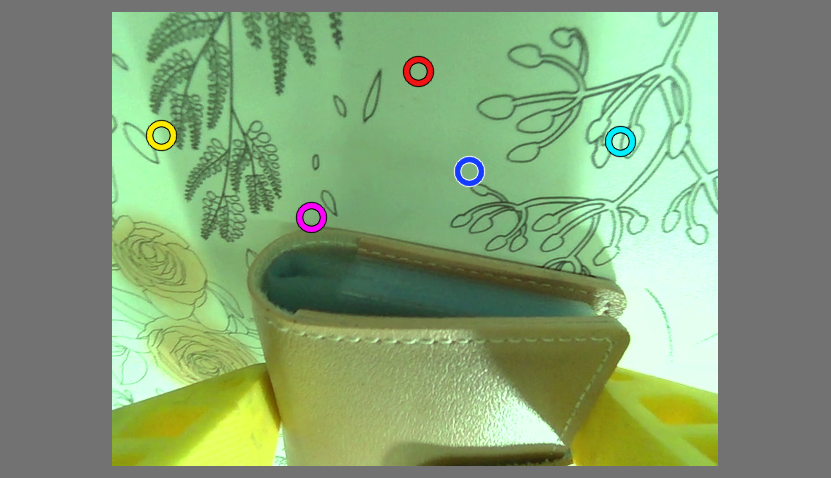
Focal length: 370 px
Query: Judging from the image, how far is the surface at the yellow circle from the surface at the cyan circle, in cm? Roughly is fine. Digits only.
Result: 9
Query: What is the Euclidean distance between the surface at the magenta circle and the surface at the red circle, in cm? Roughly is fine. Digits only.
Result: 4
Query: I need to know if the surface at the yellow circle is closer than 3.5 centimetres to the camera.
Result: no
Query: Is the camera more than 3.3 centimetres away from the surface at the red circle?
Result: yes
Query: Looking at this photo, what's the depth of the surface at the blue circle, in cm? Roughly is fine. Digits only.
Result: 7
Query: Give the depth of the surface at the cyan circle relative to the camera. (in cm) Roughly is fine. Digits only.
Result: 6
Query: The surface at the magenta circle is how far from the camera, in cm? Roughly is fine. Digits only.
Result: 8
